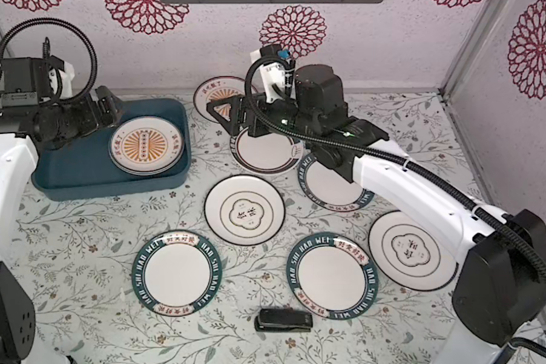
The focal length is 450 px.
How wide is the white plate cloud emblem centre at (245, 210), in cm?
18.6
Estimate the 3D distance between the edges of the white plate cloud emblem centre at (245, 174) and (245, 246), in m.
0.173
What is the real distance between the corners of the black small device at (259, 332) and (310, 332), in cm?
9.4
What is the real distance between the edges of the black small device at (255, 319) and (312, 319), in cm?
10.7
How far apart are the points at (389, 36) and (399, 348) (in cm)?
74.1
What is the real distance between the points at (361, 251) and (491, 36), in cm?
64.1
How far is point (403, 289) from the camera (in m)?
0.888
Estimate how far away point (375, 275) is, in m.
0.898
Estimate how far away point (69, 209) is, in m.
1.011
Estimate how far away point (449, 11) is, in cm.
110.5
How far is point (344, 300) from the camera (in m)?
0.865
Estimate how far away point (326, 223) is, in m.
0.992
